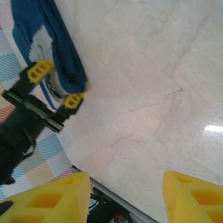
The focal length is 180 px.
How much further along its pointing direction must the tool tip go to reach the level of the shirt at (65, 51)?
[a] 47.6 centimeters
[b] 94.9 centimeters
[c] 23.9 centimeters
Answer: [c] 23.9 centimeters
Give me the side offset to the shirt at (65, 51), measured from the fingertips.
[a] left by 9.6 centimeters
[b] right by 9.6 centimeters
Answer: [a] left by 9.6 centimeters
